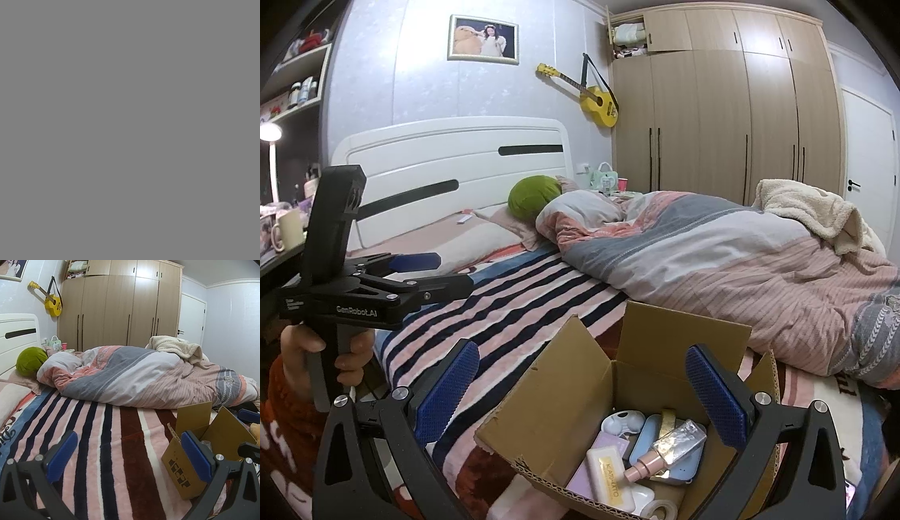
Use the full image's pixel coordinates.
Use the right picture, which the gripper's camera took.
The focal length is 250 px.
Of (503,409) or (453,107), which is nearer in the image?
(503,409)

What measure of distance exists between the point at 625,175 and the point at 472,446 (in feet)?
7.762

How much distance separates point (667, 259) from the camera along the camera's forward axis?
0.504 metres

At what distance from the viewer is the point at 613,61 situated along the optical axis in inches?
67.76

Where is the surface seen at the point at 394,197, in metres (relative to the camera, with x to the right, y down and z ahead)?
(-0.790, -0.319, 0.797)

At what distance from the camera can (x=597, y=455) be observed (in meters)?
0.204

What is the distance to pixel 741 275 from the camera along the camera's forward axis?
1.345 feet

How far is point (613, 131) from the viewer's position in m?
2.099

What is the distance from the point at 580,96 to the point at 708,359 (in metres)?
2.158

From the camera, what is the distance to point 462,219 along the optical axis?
934 mm

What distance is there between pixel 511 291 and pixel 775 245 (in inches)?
26.37

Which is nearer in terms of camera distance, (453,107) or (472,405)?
(472,405)

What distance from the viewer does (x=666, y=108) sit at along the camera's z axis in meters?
1.682

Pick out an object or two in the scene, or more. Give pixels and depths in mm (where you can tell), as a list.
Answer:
- cream bar box [610,476]: 182 mm
- white round case [622,422]: 260 mm
- white headboard [452,160]: 987 mm
- pink-capped clear bottle [664,452]
- tape roll [654,508]
- light blue case [648,440]: 228 mm

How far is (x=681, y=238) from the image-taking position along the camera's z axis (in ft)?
1.686

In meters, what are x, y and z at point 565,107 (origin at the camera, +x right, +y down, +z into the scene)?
(-0.108, -1.265, 1.592)

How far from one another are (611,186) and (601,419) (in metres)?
1.950
